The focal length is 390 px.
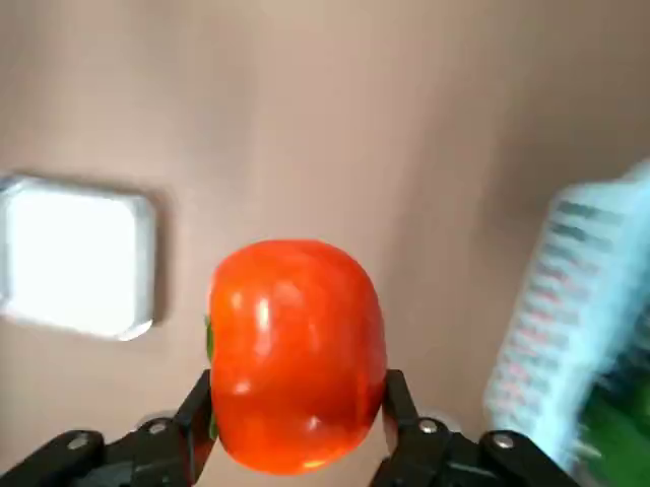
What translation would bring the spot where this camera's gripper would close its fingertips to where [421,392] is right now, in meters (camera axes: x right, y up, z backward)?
(0.102, -0.090, -0.228)

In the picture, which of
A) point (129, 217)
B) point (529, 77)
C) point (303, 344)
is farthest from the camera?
point (129, 217)

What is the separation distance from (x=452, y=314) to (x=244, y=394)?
0.284 m

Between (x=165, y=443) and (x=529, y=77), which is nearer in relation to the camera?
(x=165, y=443)

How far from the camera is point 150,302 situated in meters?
0.420

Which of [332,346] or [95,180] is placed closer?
[332,346]

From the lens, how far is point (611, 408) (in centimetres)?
29.9

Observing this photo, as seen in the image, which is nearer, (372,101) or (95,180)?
(372,101)

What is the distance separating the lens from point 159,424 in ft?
0.344

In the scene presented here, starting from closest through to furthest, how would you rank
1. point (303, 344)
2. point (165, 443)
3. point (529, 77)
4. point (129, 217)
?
point (165, 443) → point (303, 344) → point (529, 77) → point (129, 217)

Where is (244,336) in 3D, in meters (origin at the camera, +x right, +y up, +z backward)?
(-0.025, -0.027, -0.118)

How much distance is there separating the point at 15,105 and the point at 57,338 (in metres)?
0.258

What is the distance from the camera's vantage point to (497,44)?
31.5 cm

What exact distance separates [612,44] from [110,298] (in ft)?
1.611

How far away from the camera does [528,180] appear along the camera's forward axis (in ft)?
1.082

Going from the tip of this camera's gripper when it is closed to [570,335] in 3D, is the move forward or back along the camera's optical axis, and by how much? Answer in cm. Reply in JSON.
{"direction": "forward", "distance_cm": 5.4}

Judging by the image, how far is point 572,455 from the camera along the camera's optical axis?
0.996ft

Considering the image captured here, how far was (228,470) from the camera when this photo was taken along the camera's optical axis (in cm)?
44.5

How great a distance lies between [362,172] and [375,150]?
0.074 feet

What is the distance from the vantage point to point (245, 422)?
12.0 cm

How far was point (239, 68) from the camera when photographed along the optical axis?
13.96 inches

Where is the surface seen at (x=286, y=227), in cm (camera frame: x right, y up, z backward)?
(-3.8, 1.7, -37.7)

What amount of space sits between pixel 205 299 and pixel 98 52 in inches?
10.34

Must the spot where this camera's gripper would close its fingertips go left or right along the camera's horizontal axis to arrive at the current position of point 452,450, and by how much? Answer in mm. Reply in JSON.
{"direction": "right", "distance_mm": 40}

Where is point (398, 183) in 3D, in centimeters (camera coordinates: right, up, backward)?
(6.4, 5.5, -35.0)

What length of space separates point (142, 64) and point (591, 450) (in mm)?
500

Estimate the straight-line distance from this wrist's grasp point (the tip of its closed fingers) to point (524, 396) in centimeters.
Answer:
15.9
